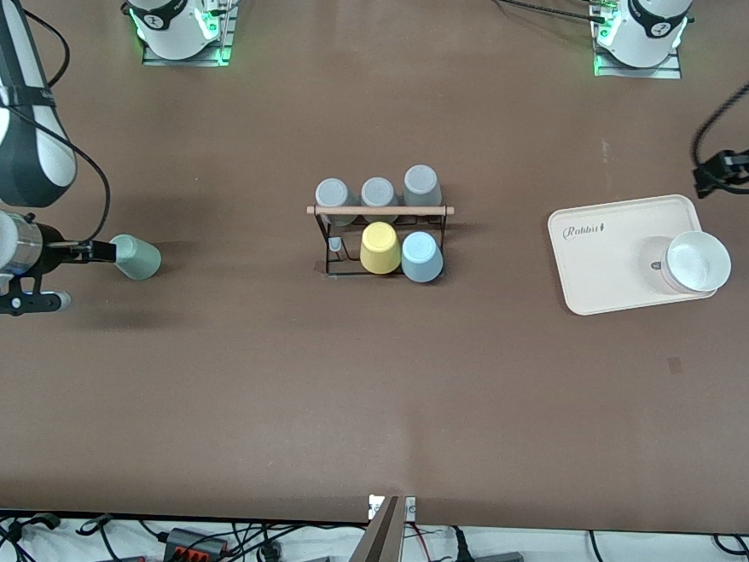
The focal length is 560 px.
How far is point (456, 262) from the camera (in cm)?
111.5
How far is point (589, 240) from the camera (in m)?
1.125
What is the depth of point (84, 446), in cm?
99.9
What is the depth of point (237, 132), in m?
1.212
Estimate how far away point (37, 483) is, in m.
0.980
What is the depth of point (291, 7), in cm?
131.9
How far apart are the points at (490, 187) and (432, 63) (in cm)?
32.6
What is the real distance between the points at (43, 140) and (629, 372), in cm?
99.3
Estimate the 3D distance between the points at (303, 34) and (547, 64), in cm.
56.8
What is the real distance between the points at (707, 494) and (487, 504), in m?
0.387
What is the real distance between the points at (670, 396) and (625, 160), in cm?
48.7
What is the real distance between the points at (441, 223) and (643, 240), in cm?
40.9
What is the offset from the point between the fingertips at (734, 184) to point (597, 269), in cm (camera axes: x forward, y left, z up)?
39.4, 3.7, -11.9
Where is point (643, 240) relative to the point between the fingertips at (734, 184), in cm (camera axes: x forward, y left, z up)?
41.4, -6.3, -6.1
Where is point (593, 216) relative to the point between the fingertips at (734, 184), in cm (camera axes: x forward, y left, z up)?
43.1, 3.3, -1.0
